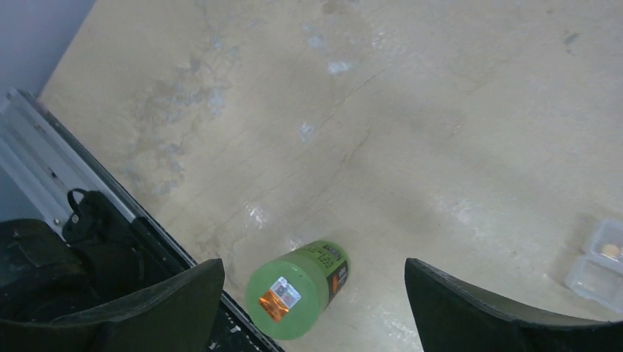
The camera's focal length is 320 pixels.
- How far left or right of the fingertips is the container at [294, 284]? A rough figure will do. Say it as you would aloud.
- left one centimetre
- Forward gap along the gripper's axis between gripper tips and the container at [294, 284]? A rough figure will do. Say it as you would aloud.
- two centimetres
